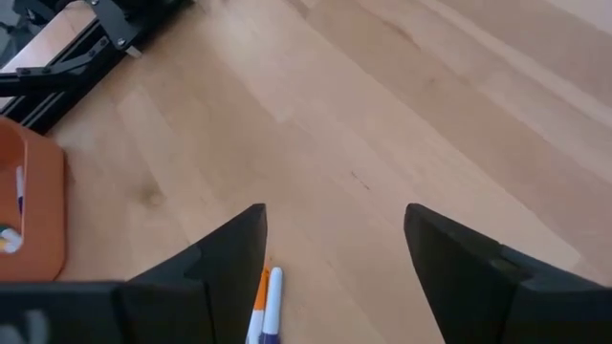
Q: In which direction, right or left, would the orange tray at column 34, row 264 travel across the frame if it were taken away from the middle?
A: left
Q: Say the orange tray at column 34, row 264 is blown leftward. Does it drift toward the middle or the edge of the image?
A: the edge
